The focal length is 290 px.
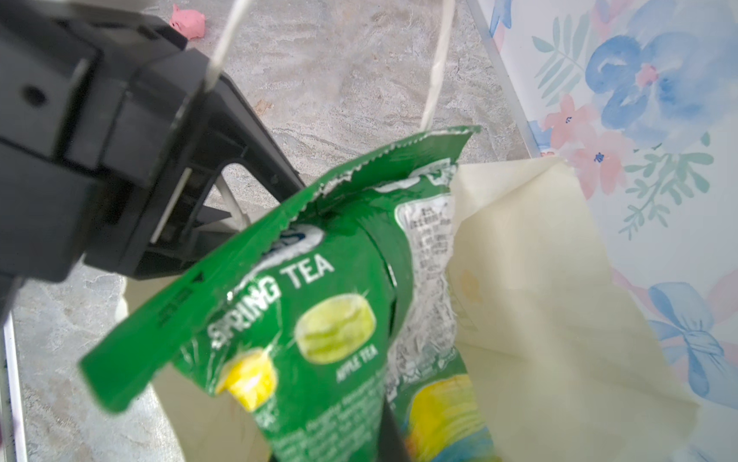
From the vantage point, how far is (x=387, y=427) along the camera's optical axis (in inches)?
2.77

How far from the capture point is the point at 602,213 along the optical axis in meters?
0.460

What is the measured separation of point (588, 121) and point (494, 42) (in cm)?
20.2

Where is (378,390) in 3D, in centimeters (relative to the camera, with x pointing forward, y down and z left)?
(6.5, 3.3, -0.2)

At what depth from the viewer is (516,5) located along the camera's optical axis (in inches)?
19.25

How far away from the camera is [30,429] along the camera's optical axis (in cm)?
26.1

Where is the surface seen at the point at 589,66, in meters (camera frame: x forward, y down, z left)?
(0.425, -0.209, -0.295)

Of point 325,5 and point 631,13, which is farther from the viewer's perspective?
point 325,5

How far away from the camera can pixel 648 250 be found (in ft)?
1.393

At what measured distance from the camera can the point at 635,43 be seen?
379mm

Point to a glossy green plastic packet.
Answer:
(326,325)

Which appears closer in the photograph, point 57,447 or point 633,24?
point 57,447

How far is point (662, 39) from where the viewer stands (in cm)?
35.9

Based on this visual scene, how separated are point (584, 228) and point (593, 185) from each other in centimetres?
38.7

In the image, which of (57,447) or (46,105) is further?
(57,447)

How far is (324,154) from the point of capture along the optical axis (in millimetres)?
400

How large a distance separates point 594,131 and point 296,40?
0.444 metres

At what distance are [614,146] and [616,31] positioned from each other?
0.429 feet
